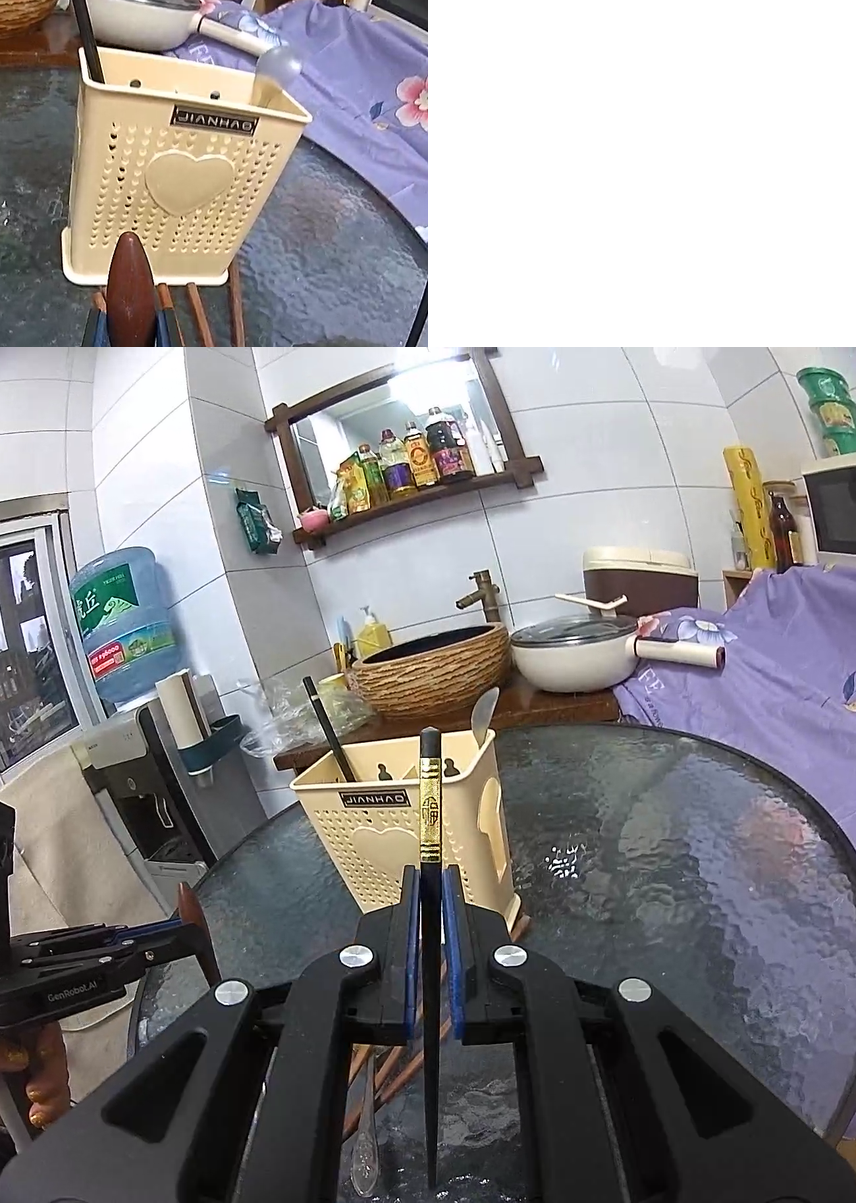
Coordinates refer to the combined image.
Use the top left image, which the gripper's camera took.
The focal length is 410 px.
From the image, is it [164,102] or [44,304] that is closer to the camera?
[164,102]

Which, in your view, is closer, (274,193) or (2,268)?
(2,268)

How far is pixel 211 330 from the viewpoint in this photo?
284 mm

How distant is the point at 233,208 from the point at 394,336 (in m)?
0.217

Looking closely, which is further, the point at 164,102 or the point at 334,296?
the point at 334,296

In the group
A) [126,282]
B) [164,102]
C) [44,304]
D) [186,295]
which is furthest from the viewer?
[186,295]

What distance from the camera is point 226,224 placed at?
28.9 cm

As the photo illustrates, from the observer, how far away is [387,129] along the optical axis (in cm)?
85.0

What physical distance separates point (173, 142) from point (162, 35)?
0.611 metres

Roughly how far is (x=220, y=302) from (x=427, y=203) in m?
0.565

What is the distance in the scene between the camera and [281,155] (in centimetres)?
26.3

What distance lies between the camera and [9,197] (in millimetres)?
333

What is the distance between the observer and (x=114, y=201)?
0.804 ft

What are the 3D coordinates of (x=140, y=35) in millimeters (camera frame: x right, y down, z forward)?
(-137, -275, 766)

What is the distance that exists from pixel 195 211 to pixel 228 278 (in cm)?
9.4

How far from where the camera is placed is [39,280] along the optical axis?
0.270m

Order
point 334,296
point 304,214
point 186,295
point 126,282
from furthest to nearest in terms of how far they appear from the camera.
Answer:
point 304,214
point 334,296
point 186,295
point 126,282

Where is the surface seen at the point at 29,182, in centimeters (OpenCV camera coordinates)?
(-17.4, 0.7, 35.9)

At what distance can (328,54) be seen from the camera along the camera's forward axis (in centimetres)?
100.1

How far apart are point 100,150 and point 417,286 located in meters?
0.396

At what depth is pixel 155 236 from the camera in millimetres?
275

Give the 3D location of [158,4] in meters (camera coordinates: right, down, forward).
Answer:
(-0.095, -0.328, 0.738)

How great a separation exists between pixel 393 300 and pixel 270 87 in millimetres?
263
